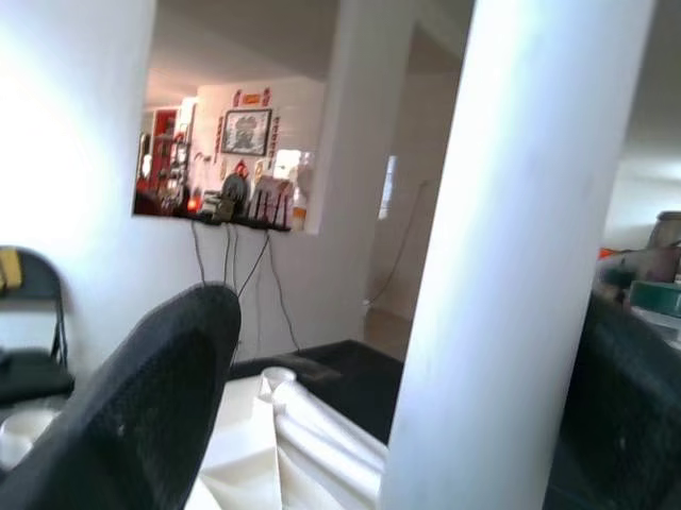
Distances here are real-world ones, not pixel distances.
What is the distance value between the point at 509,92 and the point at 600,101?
0.01 metres

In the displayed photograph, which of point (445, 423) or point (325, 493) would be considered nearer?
point (445, 423)

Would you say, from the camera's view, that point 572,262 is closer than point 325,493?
Yes

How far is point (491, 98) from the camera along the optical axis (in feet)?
0.23

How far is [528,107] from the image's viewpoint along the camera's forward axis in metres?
0.07

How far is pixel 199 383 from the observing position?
0.07 m

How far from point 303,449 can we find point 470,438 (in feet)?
1.35

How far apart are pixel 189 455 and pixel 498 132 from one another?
73 millimetres

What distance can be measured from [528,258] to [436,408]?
0.03 metres

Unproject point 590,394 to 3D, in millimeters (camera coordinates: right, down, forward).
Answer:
(41, 24, 70)

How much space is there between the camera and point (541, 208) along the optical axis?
6.7 cm

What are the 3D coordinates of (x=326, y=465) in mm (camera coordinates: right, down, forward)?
(-15, 213, 425)

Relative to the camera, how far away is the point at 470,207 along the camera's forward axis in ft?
0.23

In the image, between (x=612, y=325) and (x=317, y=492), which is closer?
(x=612, y=325)

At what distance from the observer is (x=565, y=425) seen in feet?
0.25

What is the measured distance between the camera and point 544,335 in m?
0.07

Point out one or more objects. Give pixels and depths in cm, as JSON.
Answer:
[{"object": "leg", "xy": [510, 267], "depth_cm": 6.8}]

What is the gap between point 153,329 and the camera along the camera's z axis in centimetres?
7.0
